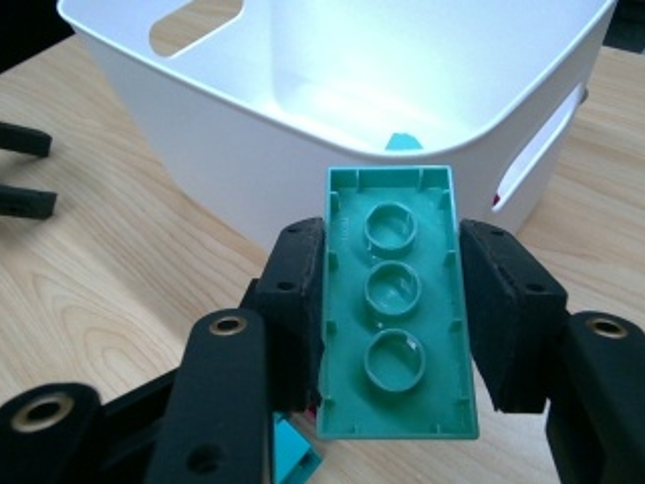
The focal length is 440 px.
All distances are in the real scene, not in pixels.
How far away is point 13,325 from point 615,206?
1.354ft

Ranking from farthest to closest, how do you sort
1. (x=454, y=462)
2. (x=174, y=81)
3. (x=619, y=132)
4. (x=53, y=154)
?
(x=53, y=154) > (x=619, y=132) > (x=454, y=462) > (x=174, y=81)

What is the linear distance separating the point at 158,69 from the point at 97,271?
19.0cm

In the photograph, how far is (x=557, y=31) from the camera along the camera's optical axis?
0.229 meters

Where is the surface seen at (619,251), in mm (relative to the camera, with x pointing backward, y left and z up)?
(-258, -185, -6)

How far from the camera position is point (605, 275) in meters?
0.251

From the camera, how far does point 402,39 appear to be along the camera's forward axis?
0.309 metres

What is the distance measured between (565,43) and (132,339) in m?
0.310

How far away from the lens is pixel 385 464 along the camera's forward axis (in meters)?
0.214

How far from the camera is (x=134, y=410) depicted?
0.217 ft

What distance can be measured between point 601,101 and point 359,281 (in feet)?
1.148

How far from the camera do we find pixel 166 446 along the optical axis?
0.050m

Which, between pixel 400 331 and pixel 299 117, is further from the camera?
pixel 299 117

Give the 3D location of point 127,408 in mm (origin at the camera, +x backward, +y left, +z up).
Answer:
(-66, 28, -24)

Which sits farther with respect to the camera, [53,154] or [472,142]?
[53,154]

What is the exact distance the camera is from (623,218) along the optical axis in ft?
0.891

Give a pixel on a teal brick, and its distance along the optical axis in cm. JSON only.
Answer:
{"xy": [394, 303], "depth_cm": 9.5}

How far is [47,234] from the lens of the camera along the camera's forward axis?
1.175ft
